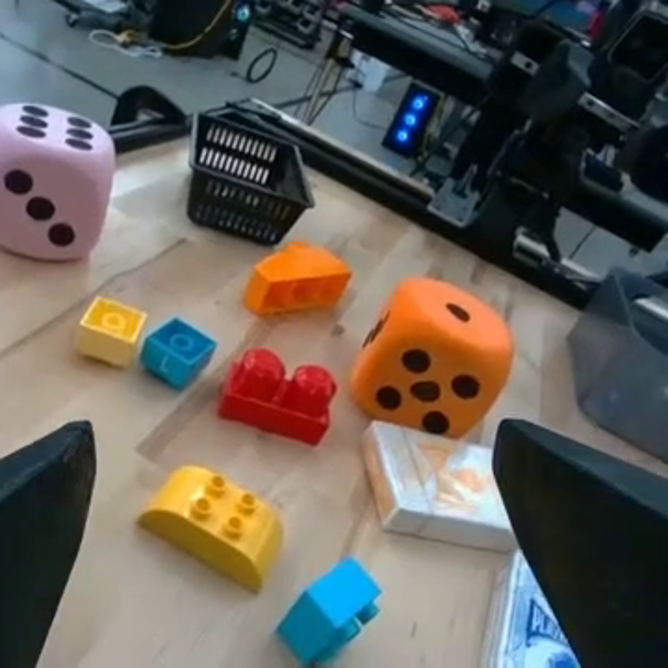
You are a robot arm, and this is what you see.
Input: For a vector drawn from the pink die located at (x=45, y=184) to the small blue brick located at (x=177, y=346) in image coordinates, does its horizontal component point right or left?
Output: right
Input: If a hand at the photo's centre retreats from the pink die located at (x=45, y=184), does it go right or left?
Output: right
Input: When resizing the outline of the yellow brick located at (x=112, y=323) to match the pink die located at (x=45, y=184), would a scale factor above 1 be an error?
Output: no
